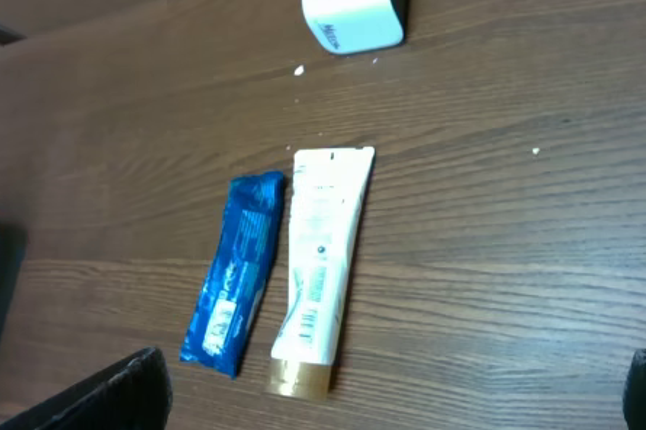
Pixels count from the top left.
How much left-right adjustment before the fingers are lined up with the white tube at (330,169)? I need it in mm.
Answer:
left 60 millimetres
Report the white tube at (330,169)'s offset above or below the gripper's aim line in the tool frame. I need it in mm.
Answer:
down 79 millimetres
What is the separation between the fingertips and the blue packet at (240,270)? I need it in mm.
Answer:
approx. 343 millimetres
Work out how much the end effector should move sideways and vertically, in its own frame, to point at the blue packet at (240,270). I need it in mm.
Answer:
left 136 millimetres, down 154 millimetres
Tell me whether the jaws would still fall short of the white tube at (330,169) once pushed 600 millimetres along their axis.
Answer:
no
